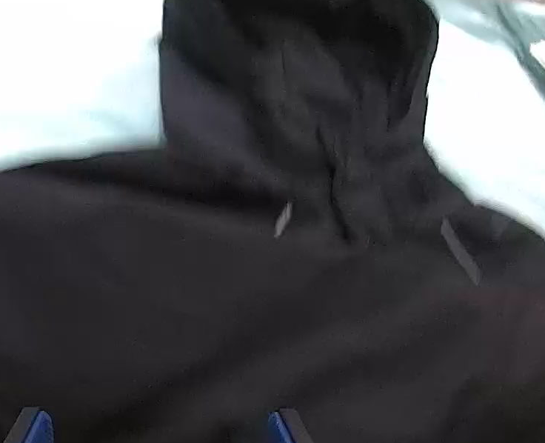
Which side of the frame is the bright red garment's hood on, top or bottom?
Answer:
Top, but the garment is black, not red.
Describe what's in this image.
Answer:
A blurry close view of a dark garment with a hood or high collar, spread out on a pale surface, with two blue-marked gripper tips at the bottom edge.
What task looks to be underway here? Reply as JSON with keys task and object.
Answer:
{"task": "handling or folding clothing", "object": "dark garment"}
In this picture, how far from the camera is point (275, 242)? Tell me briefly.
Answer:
The camera is 247 mm from point (275, 242).
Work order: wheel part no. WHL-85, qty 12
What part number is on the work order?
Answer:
The part number is WHL-85.
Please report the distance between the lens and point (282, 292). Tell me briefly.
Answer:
Approximately 230 mm.
